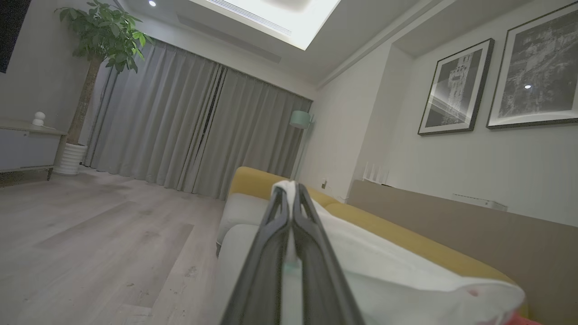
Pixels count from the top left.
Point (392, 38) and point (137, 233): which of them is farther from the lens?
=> point (392, 38)
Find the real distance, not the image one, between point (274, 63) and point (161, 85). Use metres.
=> 1.71 m
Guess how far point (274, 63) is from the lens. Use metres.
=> 3.47 m
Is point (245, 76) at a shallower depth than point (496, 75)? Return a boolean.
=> false
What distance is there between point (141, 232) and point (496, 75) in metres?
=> 2.62 m
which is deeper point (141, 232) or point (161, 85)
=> point (161, 85)
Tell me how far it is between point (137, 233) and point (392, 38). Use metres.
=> 2.69 m
